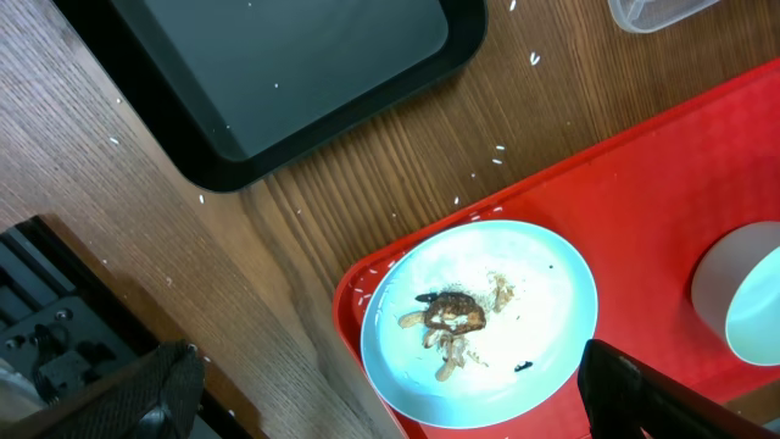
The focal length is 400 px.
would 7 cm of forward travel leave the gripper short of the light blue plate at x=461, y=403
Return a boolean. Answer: true
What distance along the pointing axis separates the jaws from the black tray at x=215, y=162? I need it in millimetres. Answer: The black tray at x=215, y=162 is 166 mm ahead.
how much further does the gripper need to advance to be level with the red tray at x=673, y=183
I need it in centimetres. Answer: It's 21.3 cm.
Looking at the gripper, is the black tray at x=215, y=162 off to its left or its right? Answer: Left, no doubt.
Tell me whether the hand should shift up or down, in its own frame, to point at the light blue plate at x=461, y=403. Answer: Move down.
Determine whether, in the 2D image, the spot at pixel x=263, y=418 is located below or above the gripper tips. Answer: The spot at pixel x=263, y=418 appears below the gripper tips in the 2D image.
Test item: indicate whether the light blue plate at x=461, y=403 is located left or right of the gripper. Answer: Pretty sure it's right.
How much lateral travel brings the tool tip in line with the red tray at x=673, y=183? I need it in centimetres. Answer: Estimate: 21.7 cm right.
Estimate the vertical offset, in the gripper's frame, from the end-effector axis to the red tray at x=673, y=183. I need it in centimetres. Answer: Move 3.5 cm down.
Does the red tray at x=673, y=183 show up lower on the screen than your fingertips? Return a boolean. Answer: False.
